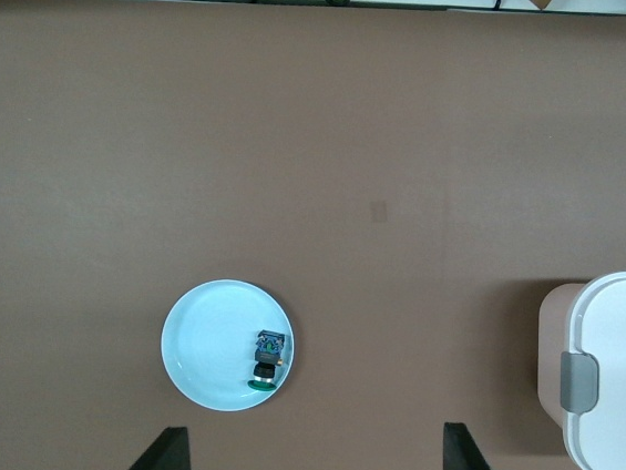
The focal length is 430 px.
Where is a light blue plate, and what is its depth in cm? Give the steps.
Location: (213, 326)
Edges: (228, 279), (228, 410)
Apparent size = 410 - 279 = 131 px
Physical size ≈ 18.4 cm
Depth = focal length × physical size / apparent size = 430 × 18.4 / 131 = 60.4 cm
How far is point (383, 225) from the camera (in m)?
0.604
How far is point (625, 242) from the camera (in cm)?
60.4
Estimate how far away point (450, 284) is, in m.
0.607
